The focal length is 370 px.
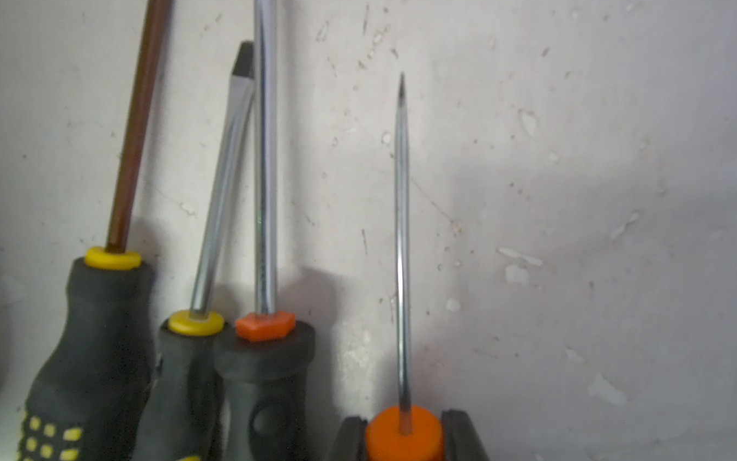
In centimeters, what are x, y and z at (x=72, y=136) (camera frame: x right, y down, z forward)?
(-9.4, -2.8, 12.7)

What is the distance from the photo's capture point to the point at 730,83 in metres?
0.074

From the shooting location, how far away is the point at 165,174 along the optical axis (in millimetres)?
118

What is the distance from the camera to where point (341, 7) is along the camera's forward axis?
9.7 cm

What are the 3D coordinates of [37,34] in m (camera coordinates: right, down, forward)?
(-0.104, -0.058, 0.126)

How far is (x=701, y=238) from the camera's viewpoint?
0.079 meters

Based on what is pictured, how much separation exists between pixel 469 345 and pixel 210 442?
8.2 cm

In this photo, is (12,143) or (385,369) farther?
(12,143)

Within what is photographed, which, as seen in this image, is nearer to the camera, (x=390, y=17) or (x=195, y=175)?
(x=390, y=17)

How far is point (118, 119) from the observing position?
121 mm

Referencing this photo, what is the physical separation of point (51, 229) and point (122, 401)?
0.200ft

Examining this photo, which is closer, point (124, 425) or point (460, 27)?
point (460, 27)

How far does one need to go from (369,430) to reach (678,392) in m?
0.076

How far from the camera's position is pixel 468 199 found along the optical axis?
9.3cm

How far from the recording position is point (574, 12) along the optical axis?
82 mm

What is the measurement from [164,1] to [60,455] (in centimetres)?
12.0

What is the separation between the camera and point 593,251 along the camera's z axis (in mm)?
86
